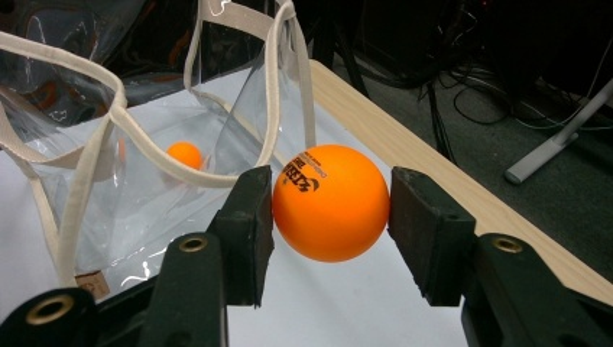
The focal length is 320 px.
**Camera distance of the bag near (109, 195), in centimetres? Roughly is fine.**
35

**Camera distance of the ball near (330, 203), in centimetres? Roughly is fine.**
9

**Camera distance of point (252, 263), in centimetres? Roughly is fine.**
7

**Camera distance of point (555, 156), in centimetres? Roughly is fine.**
135

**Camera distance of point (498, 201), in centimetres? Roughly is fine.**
40

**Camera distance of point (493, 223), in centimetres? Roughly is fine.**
38

